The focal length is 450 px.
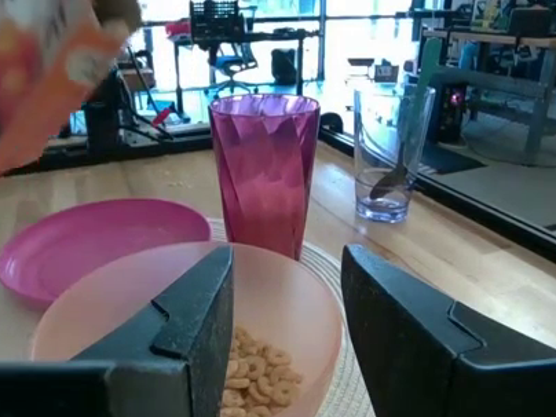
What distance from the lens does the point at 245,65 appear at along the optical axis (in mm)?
4927

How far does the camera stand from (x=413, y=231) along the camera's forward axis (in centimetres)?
49.9

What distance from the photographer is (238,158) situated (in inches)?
13.27

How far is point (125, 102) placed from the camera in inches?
27.46

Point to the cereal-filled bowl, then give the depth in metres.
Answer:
(291, 326), 0.294 metres

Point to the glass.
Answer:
[388, 154]

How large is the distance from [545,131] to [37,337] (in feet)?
11.884

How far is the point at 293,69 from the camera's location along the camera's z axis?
5043 mm

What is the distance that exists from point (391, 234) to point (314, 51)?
4.759 meters

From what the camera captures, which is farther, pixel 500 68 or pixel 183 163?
pixel 500 68

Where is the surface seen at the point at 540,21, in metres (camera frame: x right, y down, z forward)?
(1.707, -1.223, 2.935)

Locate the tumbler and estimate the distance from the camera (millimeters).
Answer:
(263, 172), 340 millimeters

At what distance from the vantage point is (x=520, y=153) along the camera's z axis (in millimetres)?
3324

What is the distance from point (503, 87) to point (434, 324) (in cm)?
361.0

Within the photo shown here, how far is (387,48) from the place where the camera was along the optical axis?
16.195 feet

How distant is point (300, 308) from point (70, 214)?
12.08 inches

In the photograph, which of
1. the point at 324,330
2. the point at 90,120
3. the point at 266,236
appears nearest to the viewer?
the point at 324,330

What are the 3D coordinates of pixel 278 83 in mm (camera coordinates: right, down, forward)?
(3, -1444, 5099)

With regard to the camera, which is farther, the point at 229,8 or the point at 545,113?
the point at 229,8

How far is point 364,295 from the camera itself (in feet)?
0.293
